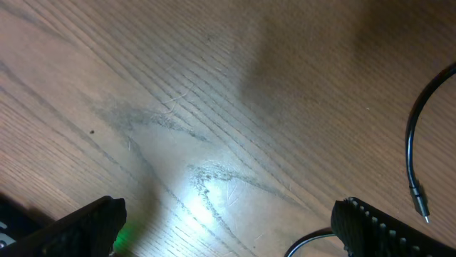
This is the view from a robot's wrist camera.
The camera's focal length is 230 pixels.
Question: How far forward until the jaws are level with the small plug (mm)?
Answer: 76 millimetres.

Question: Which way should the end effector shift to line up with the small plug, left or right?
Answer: Right.

